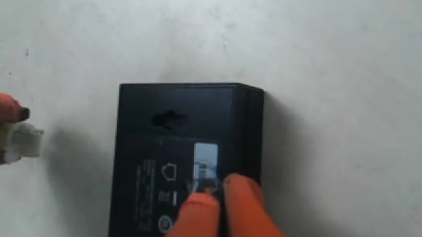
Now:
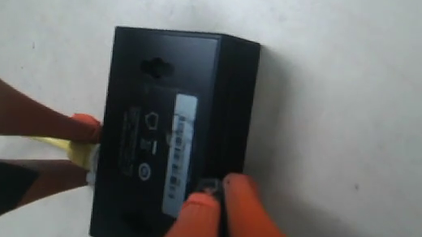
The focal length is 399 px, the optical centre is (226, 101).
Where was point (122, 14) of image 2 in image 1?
[125, 46]
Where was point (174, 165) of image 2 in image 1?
hidden
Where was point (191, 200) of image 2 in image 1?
on the gripper
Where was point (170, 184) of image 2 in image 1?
hidden
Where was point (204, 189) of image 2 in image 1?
on the gripper
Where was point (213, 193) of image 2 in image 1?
on the gripper
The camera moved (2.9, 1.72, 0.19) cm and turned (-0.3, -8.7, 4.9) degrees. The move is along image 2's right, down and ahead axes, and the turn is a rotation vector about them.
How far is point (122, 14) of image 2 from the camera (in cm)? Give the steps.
Match in image 1: (125, 46)
Lens distortion: small
Without the rotation = (125, 46) rotated by (0.3, 8.7, -4.9) degrees = (183, 51)
Disparity in x = 183 - 122 = 61 px
Pixels from centre = 183 - 226 = -43 px
Depth = (focal length × move right - pixels from centre × move ahead) / disparity = (399 × 2.9 - (-43) × 0.19) / 61 = (1157.1 - (-8.17)) / 61 = 1165.27 / 61 = 19.1 cm
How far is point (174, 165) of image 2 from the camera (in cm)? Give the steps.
Match in image 1: hidden, so can't triangulate
Depth ≈ 12.9 cm
